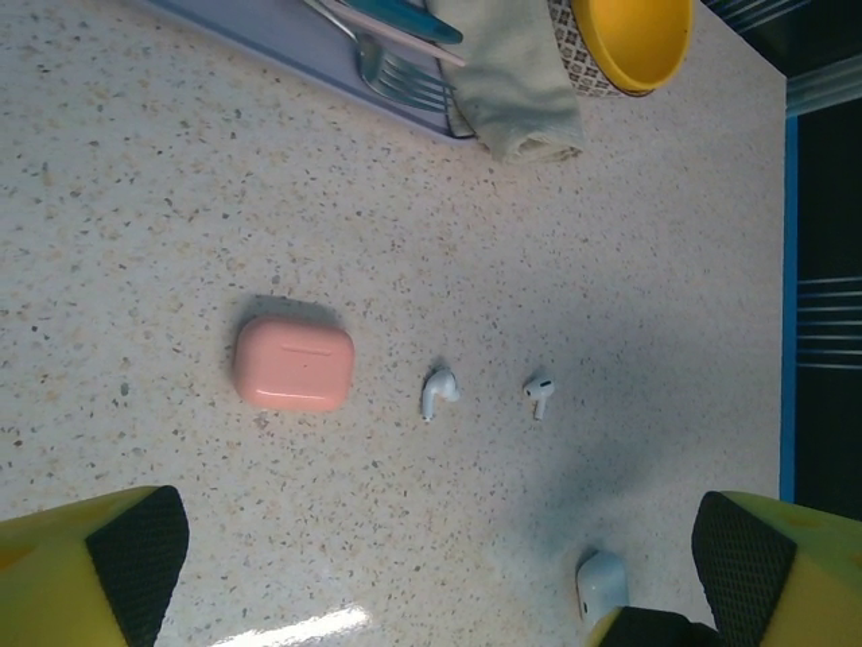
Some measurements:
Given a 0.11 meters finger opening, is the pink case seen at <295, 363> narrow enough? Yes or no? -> Yes.
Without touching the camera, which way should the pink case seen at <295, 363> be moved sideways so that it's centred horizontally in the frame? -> Right.
